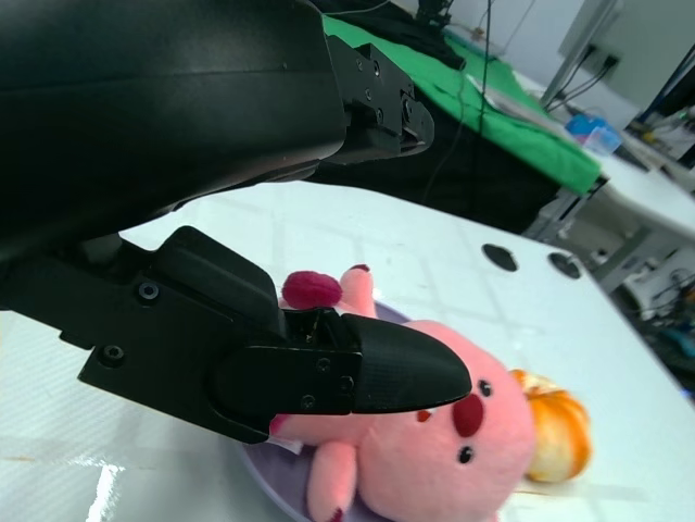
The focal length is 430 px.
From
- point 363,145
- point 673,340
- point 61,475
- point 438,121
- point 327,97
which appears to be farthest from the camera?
point 673,340

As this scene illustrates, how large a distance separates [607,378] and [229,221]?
0.481 meters

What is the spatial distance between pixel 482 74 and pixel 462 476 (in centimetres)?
118.0

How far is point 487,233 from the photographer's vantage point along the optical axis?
689 mm

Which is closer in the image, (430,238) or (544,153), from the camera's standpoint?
(430,238)

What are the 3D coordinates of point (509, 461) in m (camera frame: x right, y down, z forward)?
(0.089, 0.114, 0.243)

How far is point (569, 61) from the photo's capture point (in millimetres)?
1354

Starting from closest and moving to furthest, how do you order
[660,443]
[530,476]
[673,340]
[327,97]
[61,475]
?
[327,97] < [61,475] < [530,476] < [660,443] < [673,340]

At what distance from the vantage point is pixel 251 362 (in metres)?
0.096

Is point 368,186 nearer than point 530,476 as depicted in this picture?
No

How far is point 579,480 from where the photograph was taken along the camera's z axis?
0.377 m

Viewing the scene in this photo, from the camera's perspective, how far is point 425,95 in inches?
32.79

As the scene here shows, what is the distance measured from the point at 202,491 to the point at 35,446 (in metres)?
0.093

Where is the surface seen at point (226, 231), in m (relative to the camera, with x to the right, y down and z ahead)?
(-0.128, -0.030, 0.433)

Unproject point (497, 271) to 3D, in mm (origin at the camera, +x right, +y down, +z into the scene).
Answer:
(205, 14, 612)

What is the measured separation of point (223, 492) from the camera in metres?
0.254

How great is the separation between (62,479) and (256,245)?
254mm

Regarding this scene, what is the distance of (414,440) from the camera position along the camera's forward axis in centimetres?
23.3

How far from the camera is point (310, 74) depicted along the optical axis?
0.079 m

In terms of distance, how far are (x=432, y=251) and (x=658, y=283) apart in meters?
2.765

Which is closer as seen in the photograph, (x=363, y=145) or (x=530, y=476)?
(x=363, y=145)

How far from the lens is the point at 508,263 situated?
0.642m

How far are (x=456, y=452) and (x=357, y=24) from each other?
3.024 ft
